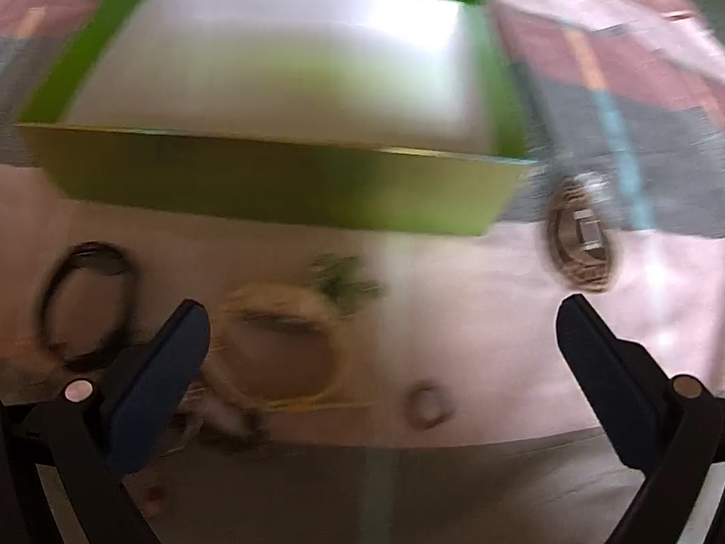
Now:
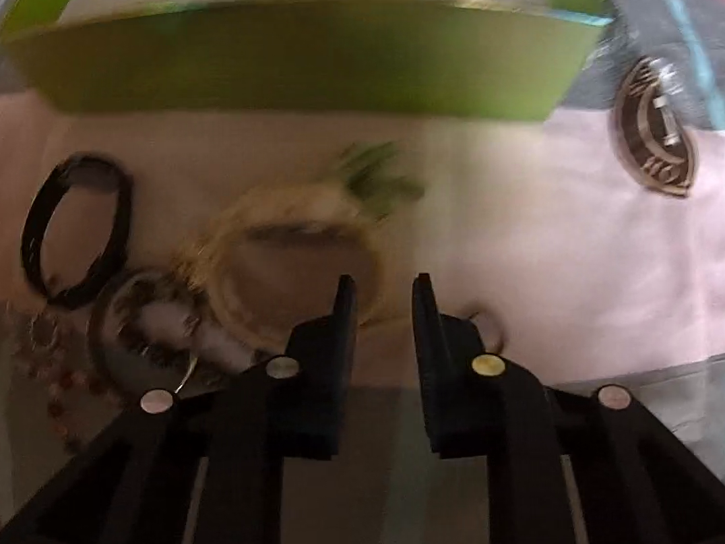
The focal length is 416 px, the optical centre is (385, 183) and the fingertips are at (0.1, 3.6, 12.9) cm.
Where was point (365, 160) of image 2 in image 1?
[336, 269]
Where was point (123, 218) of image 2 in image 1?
[129, 302]
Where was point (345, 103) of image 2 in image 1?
[318, 219]
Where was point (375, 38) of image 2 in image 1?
[341, 173]
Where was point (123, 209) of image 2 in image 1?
[129, 294]
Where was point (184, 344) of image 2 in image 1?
[186, 408]
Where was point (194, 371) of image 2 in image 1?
[197, 431]
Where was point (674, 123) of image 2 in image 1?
[596, 229]
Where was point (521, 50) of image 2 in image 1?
[461, 185]
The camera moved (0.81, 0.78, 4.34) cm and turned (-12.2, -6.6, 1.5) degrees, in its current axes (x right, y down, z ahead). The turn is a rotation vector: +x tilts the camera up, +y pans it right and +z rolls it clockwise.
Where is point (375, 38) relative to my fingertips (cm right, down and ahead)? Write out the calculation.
Match in image 1: (341, 173)
Lens distortion: too large to triangulate
Depth by eye ~ 14.3 cm
Right of the camera ~ -0.3 cm
Down from the camera ~ -5.2 cm
From the fingertips = (right, down, depth) - fingertips = (-0.3, -5.2, 14.3) - (0.1, 3.6, 12.9) = (-0.4, -8.8, 1.4) cm
Would the fingertips close on that exact spot? no
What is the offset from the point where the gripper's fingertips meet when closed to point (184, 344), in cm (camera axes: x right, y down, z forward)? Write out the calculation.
Match in image 1: (186, 408)
Lens distortion: too large to triangulate
Depth by eye ~ 14.7 cm
Right of the camera ~ -8.2 cm
Down from the camera ~ 6.6 cm
From the fingertips = (right, down, depth) - fingertips = (-8.2, 6.6, 14.7) - (0.1, 3.6, 12.9) = (-8.3, 3.0, 1.8) cm
Would the fingertips close on that exact spot? no
